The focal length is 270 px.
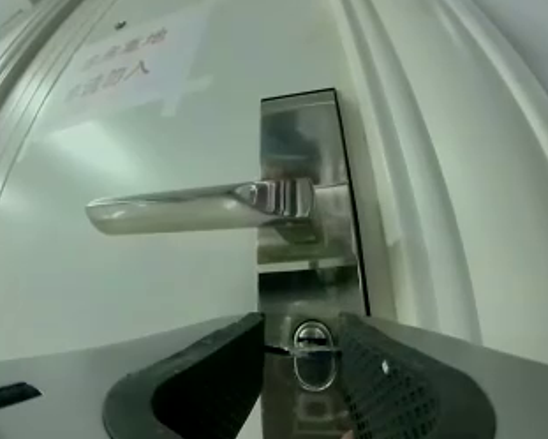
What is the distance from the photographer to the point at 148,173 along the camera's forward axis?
23.4 centimetres

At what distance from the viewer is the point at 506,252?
0.333 feet

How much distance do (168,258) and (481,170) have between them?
214mm

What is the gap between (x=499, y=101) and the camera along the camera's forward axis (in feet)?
0.391

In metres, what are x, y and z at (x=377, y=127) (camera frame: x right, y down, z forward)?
(0.067, -0.058, 0.157)

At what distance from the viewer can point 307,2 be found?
0.925ft

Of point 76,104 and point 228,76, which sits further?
point 76,104

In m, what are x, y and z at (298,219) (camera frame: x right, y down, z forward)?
(0.011, 0.000, 0.123)

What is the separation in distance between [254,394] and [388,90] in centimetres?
19.2

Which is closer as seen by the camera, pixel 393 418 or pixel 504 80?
pixel 393 418

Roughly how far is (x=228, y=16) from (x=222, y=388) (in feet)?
1.357

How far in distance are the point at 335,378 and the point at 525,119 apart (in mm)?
181

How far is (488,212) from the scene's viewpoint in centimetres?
11.1

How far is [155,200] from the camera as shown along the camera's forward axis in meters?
0.136

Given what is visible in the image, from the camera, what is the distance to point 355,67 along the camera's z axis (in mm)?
195

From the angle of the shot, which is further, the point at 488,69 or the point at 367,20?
the point at 367,20

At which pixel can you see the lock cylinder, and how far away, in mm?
(309, 351), 140 mm

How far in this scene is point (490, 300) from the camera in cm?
10.1
